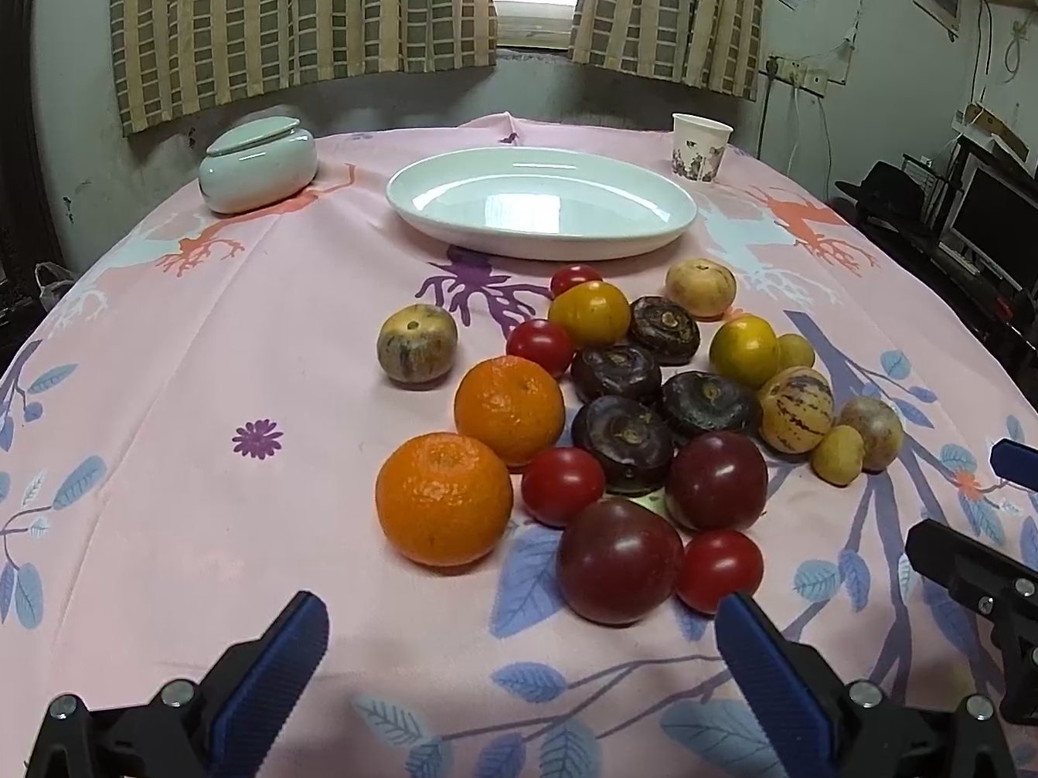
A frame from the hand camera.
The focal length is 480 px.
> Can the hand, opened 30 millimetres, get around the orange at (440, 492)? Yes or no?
No.
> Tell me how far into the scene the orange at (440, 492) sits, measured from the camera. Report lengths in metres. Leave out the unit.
0.14
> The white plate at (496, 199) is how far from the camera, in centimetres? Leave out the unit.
37
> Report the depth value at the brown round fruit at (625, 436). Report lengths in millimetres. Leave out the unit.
184
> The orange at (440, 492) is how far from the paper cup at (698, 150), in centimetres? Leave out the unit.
51
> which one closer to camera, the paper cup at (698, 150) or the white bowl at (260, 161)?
white bowl
